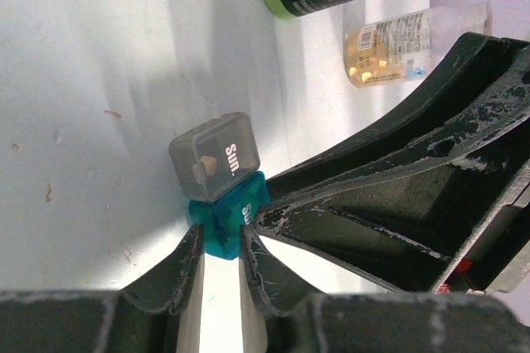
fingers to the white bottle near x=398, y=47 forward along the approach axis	0.17 metres
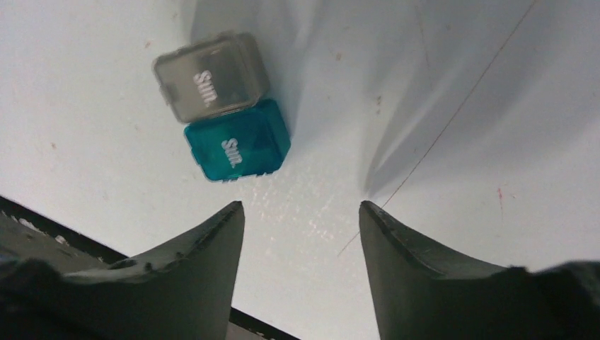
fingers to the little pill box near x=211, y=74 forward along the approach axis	0.02 metres
